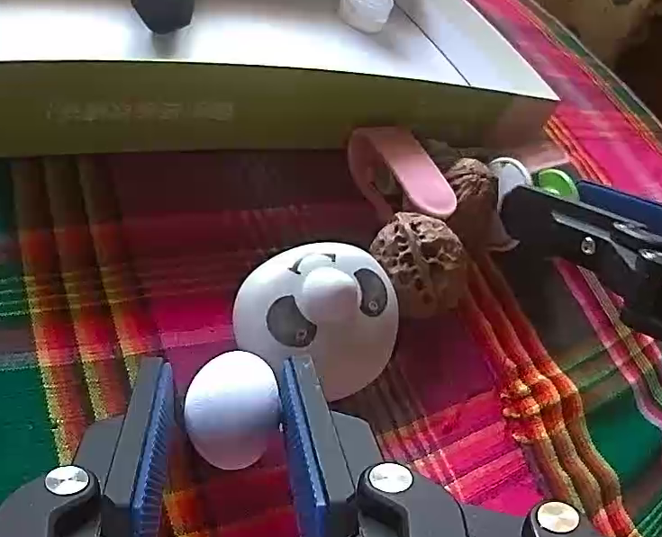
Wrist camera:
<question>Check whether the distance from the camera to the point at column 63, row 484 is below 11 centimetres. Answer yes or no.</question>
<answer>yes</answer>
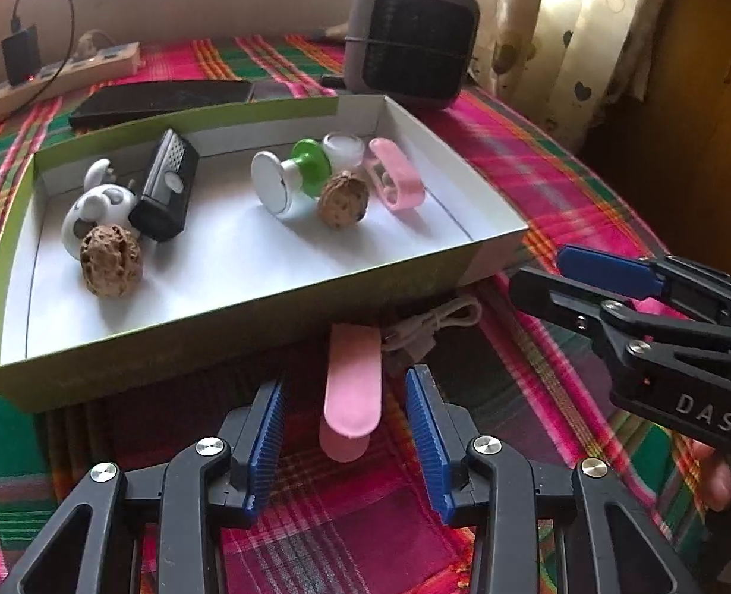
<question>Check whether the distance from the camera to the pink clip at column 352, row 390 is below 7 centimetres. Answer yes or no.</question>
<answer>no</answer>
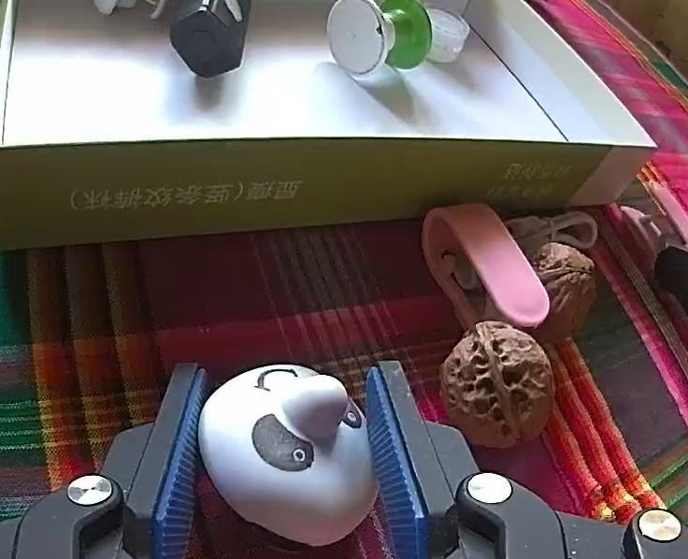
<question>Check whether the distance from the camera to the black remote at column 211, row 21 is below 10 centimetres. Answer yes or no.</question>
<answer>no</answer>
